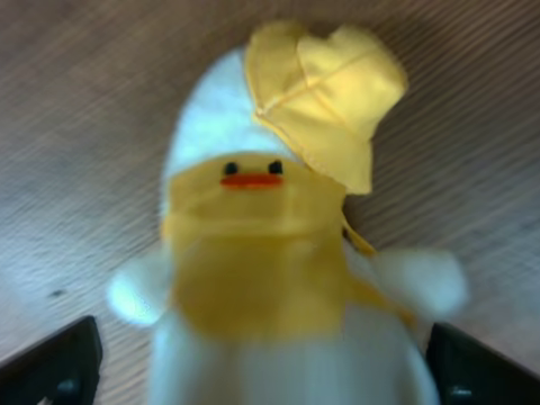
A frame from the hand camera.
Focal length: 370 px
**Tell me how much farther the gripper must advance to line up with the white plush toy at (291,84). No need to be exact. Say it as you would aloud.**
three centimetres

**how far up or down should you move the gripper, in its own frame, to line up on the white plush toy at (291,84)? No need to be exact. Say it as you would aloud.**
six centimetres up

